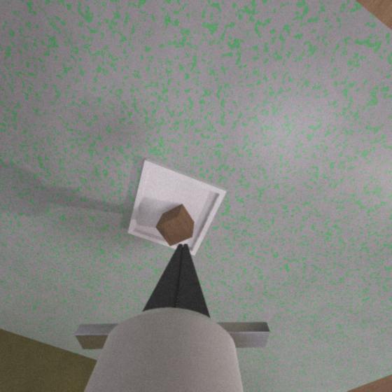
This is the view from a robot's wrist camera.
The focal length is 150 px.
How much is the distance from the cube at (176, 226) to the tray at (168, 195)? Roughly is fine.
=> 4 centimeters
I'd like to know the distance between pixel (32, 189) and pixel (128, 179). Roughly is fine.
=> 15 centimeters
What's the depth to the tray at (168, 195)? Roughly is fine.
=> 21 centimeters
